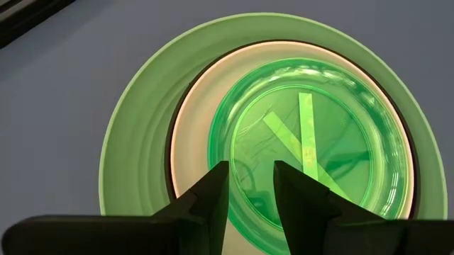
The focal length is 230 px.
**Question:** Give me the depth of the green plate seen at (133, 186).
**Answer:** 17.0 cm.

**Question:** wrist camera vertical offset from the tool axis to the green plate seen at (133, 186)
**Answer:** Down: 4.3 cm.

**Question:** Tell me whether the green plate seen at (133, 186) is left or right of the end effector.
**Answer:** Left.

